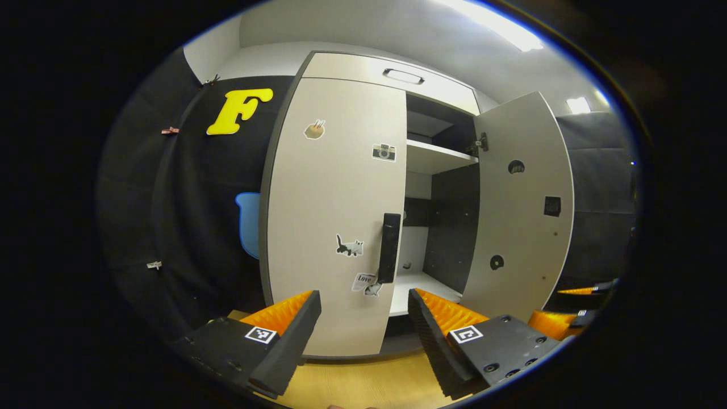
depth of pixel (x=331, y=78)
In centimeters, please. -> Estimated at 31.6 centimeters.
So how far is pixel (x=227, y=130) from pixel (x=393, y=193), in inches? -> roughly 30.0 inches
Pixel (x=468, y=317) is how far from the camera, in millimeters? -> I'd say 80 millimeters.
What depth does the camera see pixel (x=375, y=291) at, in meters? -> That's 0.328 meters.
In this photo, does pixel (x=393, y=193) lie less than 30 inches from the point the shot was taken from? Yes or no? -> Yes
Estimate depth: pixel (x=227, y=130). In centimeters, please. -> Approximately 56.2 centimeters.
